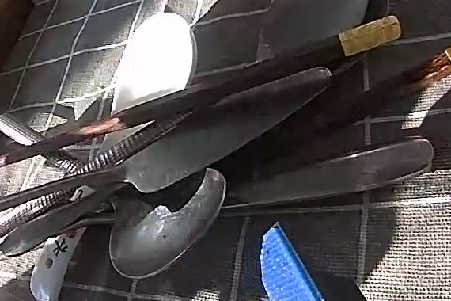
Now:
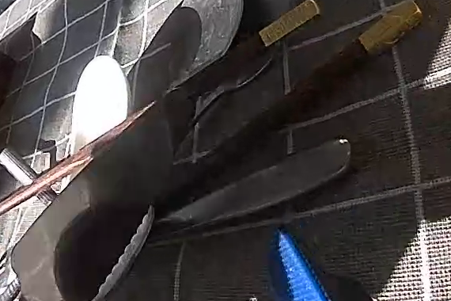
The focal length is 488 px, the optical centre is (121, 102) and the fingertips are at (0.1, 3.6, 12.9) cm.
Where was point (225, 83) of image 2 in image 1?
[308, 66]
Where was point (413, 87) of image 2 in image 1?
out of view
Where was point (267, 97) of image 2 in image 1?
[347, 90]
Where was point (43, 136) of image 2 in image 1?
[68, 85]
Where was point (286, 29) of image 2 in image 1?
[366, 39]
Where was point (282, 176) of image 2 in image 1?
[362, 165]
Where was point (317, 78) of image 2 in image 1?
[398, 81]
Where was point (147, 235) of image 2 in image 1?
[213, 204]
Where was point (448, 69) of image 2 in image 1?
out of view
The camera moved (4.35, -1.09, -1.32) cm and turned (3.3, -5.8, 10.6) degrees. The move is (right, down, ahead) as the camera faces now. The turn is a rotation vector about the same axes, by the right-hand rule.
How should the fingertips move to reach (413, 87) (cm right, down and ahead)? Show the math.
Same point in image 1: out of view, so can't triangulate
Depth ≈ 12.4 cm
Right of the camera ≈ 8.5 cm
Down from the camera ≈ -0.4 cm
From the fingertips = (right, down, depth) - fingertips = (8.5, -0.4, 12.4) - (0.1, 3.6, 12.9) = (8.4, -4.0, -0.5) cm
Between the fingers? no
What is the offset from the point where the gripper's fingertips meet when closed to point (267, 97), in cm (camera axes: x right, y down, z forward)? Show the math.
Same point in image 1: (347, 90)
Lens distortion: too large to triangulate
Depth ≈ 16.8 cm
Right of the camera ≈ 5.2 cm
Down from the camera ≈ -0.2 cm
From the fingertips = (right, down, depth) - fingertips = (5.2, -0.2, 16.8) - (0.1, 3.6, 12.9) = (5.1, -3.8, 3.9) cm
Between the fingers? no
